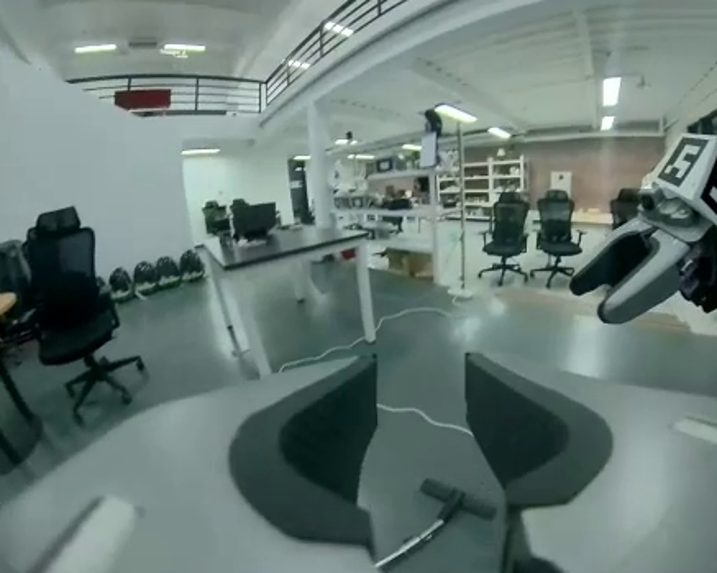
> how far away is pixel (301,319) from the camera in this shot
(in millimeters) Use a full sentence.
From where the picture was taken, pixel (301,319) is about 2213 mm away.
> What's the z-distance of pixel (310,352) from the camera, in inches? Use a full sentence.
The depth of pixel (310,352) is 69.2 in.
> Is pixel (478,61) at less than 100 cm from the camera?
no
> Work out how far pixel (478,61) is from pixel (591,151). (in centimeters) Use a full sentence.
The segment joining pixel (478,61) and pixel (591,151) has a length of 431.5 cm.
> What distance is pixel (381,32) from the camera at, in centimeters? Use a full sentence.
Pixel (381,32) sits 167.9 cm from the camera.
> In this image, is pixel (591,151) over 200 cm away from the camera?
yes
